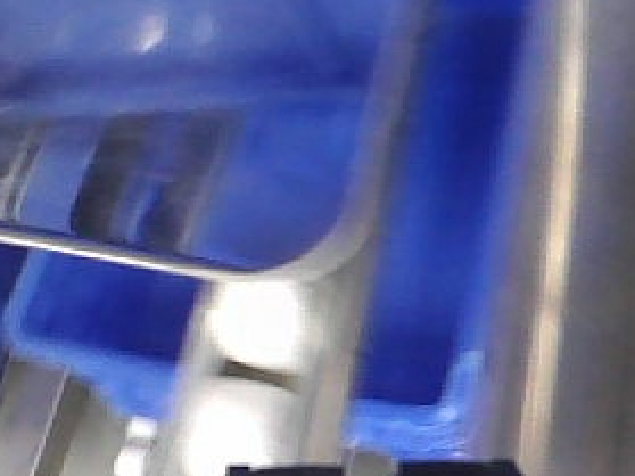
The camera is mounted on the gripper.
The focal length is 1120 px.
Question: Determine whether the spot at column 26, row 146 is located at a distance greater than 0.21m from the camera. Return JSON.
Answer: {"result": true}

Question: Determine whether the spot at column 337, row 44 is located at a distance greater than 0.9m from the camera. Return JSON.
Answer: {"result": false}

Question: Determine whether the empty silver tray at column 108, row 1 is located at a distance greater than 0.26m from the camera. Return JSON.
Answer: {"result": true}

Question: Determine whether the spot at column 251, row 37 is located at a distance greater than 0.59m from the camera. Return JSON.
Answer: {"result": false}

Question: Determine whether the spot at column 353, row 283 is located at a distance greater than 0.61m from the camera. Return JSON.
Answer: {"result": false}

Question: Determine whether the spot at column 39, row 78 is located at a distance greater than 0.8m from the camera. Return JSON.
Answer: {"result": false}

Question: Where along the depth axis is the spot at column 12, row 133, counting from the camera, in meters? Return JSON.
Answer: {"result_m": 0.348}

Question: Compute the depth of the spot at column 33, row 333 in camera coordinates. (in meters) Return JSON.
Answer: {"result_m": 0.556}

